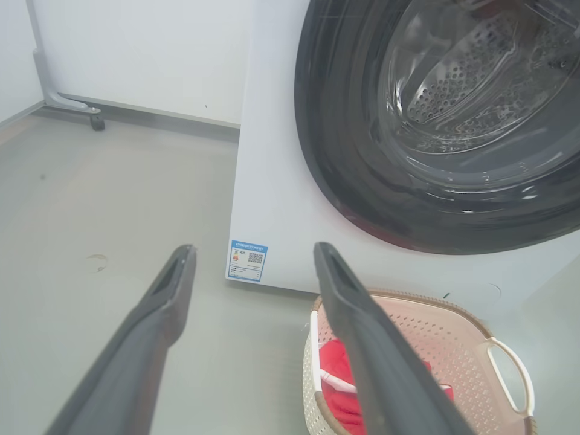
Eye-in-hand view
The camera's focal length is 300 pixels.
From where the camera stands, is point 263,289 or the laundry basket at 435,333 closer?

the laundry basket at 435,333

Camera-to-point 170,135 range? Use centimeters.

~116.1 centimeters

Which is closer to where the photo was taken from, point 545,126 or point 575,410?

point 545,126

Find the real distance, not the image one, between point 170,135 and the laundry basket at 435,333. Use centimeters.

~109.8 centimeters

How far away from the viewer does point 430,200 sit? Use centimeters.

~43.6 centimeters

